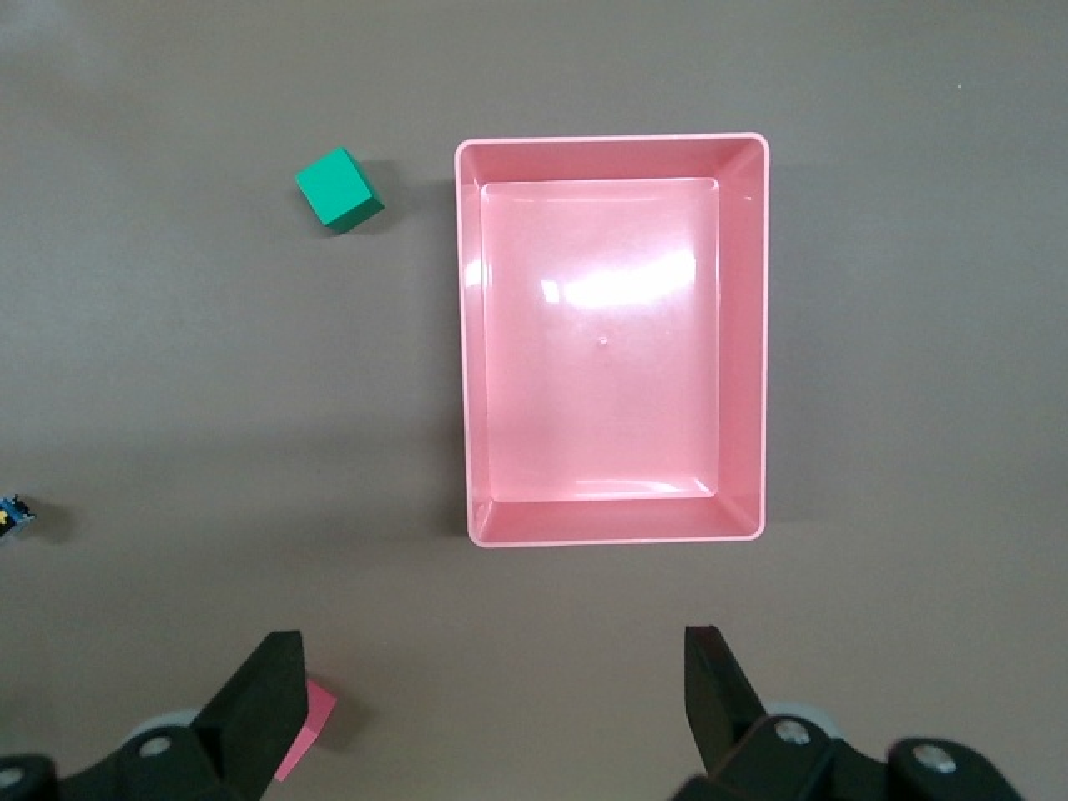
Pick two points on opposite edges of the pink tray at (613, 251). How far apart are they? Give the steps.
Real size ≈ 32.4 cm
Edges: (611, 136), (621, 542)
Apparent size = sqrt((621 - 611)^2 + (542 - 136)^2) = 406 px
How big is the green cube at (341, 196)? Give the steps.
Real size ≈ 6.0 cm
Edges: (319, 159), (358, 223)
Apparent size = sqrt((358 - 319)^2 + (223 - 159)^2) = 75 px
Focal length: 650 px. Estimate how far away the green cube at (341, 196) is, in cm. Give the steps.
Depth = focal length * real size / apparent size = 650 * 6.0 / 75 = 52.0 cm
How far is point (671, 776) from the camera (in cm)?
65.7
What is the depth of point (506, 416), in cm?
61.3
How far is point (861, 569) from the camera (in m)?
0.63
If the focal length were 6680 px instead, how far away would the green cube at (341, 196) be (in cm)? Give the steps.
Depth = focal length * real size / apparent size = 6680 * 6.0 / 75 = 534.4 cm
